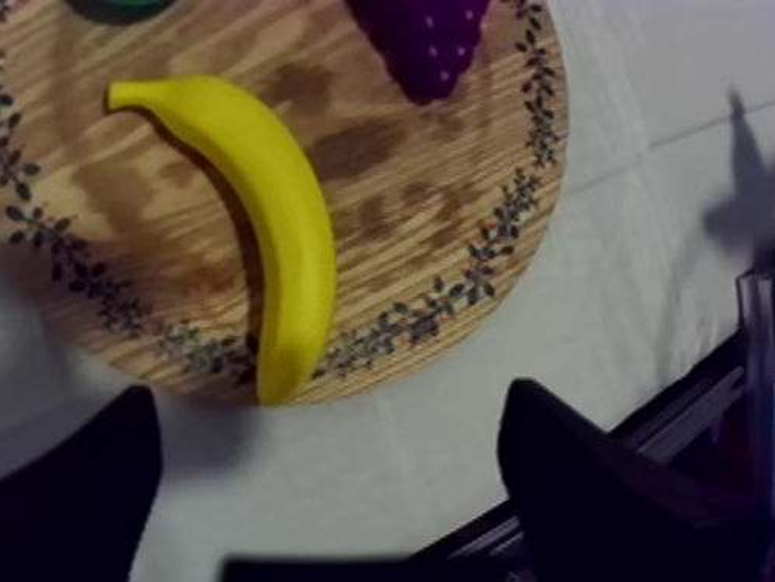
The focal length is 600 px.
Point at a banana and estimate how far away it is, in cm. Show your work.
Position in the image: (209, 112)
Edge pixels: (179, 77), (321, 354)
Size in the image = √((321 − 179)² + (354 − 77)²) = 311 px
Actual size ≈ 13.7 cm
Depth = focal length × actual size / size in the image = 600 × 13.7 / 311 = 26.4 cm
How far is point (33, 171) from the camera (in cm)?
24.3
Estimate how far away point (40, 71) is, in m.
0.242
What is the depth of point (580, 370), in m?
0.345
